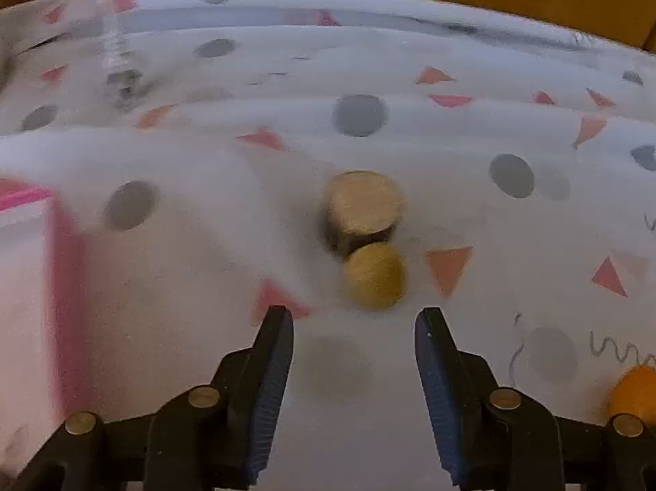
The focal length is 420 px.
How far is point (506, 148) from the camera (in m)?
0.246
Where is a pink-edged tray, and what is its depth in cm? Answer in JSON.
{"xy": [59, 271], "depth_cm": 14.5}
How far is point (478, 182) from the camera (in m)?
0.226
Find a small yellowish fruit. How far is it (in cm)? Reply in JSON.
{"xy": [373, 276], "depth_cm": 15.7}
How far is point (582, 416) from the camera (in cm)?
14.6
